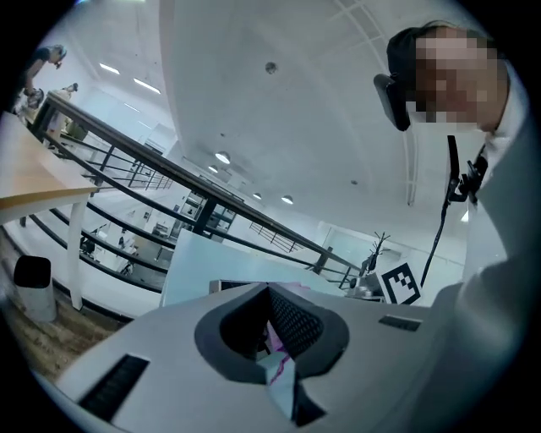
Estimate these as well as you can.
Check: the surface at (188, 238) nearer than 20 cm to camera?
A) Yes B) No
B)
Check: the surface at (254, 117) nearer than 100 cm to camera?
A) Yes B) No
B)
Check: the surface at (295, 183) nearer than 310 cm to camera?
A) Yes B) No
B)
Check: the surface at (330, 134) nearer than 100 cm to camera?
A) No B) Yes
A)
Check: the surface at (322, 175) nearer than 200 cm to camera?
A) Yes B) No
B)
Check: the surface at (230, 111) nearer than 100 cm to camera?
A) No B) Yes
A)
